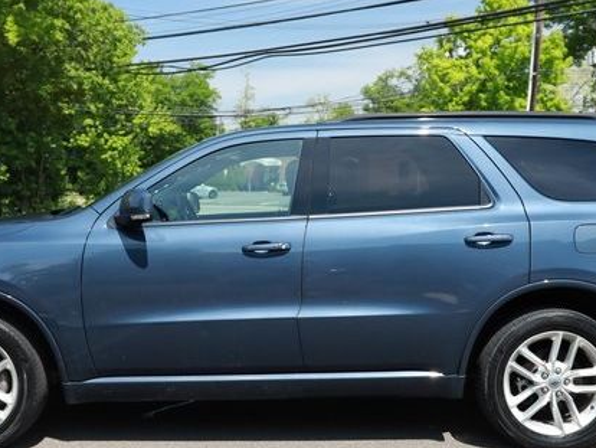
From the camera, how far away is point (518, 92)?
35.5 meters

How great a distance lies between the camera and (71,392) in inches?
168

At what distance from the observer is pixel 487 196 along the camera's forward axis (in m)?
4.35

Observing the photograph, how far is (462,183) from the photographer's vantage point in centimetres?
440

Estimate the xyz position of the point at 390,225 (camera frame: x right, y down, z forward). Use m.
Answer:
(0.49, 0.01, 4.25)

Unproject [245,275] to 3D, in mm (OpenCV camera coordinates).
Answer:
(-273, 270, 4178)

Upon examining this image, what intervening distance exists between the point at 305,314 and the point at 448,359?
0.80 meters

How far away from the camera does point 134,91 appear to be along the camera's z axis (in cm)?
3131

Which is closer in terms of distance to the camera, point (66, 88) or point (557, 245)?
point (557, 245)

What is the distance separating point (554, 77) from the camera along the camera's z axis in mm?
36387

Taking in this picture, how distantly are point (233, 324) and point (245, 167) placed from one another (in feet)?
2.94

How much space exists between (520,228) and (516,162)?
16.1 inches

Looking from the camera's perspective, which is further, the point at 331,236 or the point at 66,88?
the point at 66,88

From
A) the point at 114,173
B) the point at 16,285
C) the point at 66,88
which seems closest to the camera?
the point at 16,285

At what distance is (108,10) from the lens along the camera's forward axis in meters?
22.6

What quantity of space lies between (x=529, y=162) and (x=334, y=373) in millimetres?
1577

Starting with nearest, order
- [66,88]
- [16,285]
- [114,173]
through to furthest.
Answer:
[16,285]
[66,88]
[114,173]

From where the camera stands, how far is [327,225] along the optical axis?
14.0ft

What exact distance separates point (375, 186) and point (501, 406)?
1355 millimetres

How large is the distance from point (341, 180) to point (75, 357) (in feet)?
5.59

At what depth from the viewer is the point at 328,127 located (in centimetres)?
453

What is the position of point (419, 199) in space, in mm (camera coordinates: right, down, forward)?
(656, -131, 4353)

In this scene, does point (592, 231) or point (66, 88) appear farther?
point (66, 88)
